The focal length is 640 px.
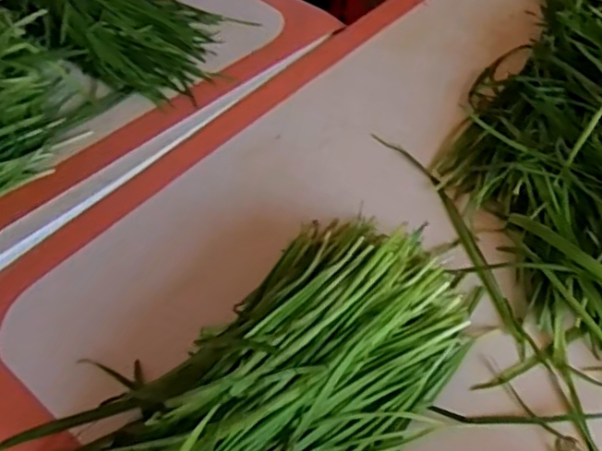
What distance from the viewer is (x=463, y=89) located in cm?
59.6

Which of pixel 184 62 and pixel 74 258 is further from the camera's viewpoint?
pixel 184 62

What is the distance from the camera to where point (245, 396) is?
0.37 m

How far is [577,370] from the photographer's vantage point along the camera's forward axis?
414 mm

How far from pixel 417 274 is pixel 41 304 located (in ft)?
0.97

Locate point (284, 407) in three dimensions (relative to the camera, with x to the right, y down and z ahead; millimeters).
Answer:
(-7, 102, 369)

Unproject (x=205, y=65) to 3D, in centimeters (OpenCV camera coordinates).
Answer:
(-9.3, -16.3, 67.5)

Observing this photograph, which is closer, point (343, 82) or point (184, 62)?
point (343, 82)

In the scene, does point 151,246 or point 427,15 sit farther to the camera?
point 427,15

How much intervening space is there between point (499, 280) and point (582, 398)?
10.1 centimetres

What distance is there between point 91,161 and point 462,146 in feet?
1.07

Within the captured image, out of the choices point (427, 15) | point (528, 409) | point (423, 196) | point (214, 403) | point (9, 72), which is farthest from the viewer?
point (427, 15)

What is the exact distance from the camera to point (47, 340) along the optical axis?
0.51 metres

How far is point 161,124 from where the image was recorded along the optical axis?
62.4 centimetres

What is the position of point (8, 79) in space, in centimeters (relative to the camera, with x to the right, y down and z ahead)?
(-24.2, -12.4, 58.7)

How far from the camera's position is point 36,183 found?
59.3 centimetres

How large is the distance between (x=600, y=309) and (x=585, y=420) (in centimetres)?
7.7

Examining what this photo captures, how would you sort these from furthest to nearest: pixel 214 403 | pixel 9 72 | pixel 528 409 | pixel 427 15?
pixel 427 15
pixel 9 72
pixel 528 409
pixel 214 403

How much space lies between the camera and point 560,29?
58.5cm

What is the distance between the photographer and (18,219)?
1.866 ft

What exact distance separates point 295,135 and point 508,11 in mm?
285

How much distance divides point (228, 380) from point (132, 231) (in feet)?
0.76

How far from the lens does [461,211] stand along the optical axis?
514mm
